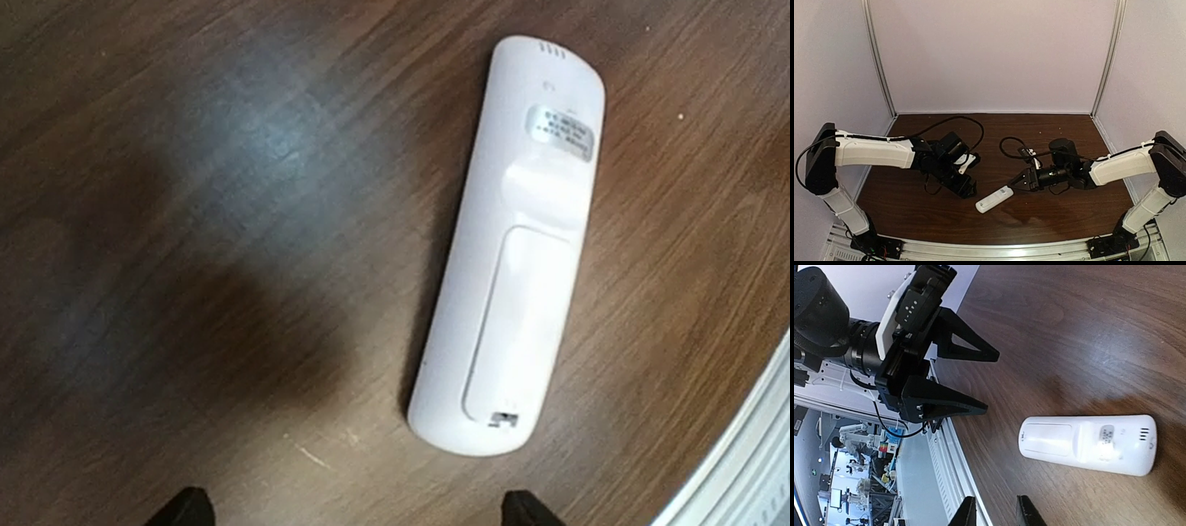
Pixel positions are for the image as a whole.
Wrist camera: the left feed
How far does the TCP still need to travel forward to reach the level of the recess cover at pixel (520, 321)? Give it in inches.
2.3 in
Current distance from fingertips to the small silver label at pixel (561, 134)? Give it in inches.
4.9 in
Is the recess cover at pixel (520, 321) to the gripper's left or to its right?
right
